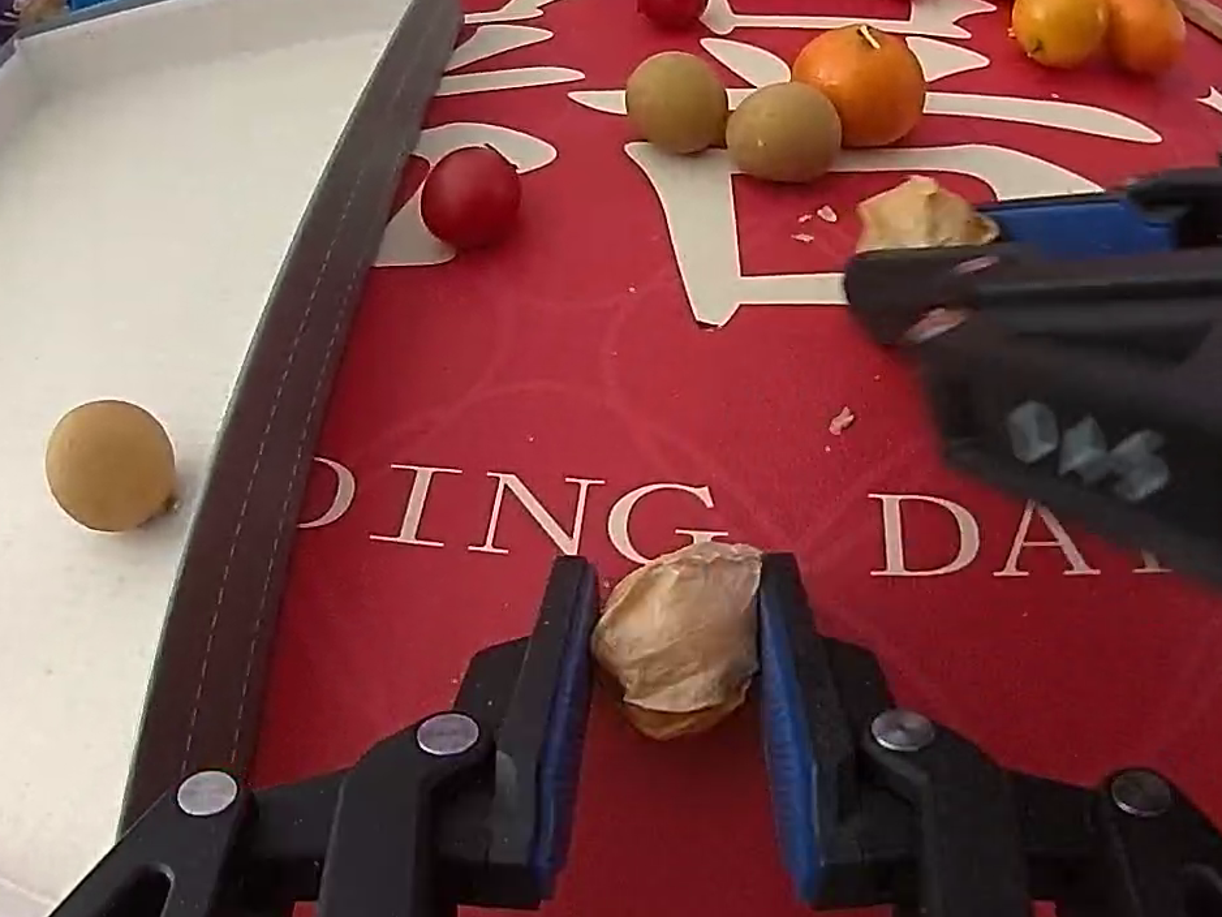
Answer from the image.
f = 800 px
**If this photo were printed and then turned round through a half circle, which side would the small tan round fruit located at (106, 452) be on, left or right?**
right

**If the small tan round fruit located at (106, 452) gets towed away from the middle of the image, which side goes first, left or right?**
left

